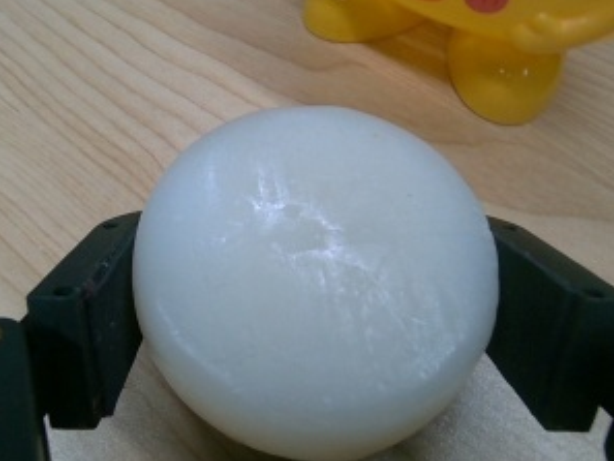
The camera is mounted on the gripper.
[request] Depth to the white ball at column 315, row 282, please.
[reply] 2.7 inches
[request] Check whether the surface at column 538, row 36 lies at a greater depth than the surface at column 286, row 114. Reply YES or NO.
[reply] YES
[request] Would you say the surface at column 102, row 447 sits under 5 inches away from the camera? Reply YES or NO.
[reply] YES
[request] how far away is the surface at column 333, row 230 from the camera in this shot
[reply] 2.8 inches
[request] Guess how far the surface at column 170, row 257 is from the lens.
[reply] 2.8 inches
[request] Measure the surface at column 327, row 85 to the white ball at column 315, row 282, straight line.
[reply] 3.8 inches
